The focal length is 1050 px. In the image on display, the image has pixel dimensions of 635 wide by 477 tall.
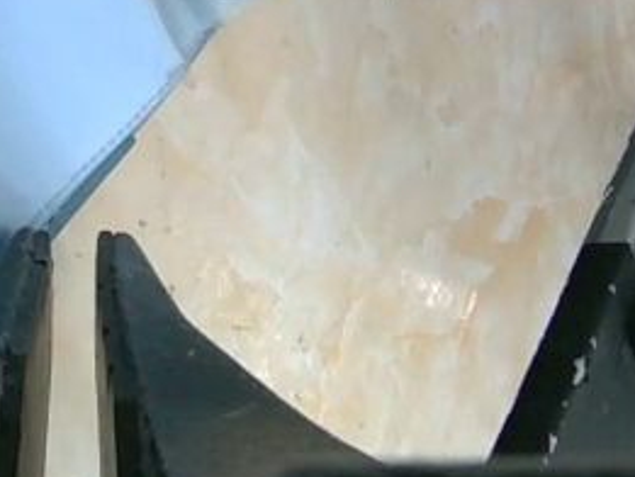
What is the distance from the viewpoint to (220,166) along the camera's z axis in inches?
7.48

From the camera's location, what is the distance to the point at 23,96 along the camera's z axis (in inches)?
5.56

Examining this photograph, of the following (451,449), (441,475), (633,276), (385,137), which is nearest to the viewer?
(441,475)

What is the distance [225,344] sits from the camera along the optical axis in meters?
0.192

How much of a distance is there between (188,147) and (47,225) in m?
0.041

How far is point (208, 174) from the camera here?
18.7 centimetres

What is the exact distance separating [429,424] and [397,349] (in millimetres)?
21

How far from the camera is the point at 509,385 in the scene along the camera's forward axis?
28.1 centimetres

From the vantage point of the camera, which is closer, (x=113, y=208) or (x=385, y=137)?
(x=113, y=208)

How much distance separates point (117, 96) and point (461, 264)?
12.5cm

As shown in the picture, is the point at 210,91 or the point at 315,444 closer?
the point at 315,444

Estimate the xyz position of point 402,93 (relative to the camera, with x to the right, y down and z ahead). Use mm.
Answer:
(18, -32, 240)

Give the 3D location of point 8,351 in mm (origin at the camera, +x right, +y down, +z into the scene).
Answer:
(-29, 11, 98)

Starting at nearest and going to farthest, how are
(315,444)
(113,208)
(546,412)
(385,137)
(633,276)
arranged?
(315,444)
(113,208)
(385,137)
(546,412)
(633,276)

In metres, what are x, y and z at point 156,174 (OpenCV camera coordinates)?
(-0.027, -0.011, 0.176)

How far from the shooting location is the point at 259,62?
0.198 m

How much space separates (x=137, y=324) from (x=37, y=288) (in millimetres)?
22

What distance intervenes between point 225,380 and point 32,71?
0.067 metres

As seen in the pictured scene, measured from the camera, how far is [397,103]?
0.783ft

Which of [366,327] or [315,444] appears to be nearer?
[315,444]

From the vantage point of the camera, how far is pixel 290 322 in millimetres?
207

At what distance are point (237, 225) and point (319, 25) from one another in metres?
0.048

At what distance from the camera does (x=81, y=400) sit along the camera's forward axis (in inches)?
6.45
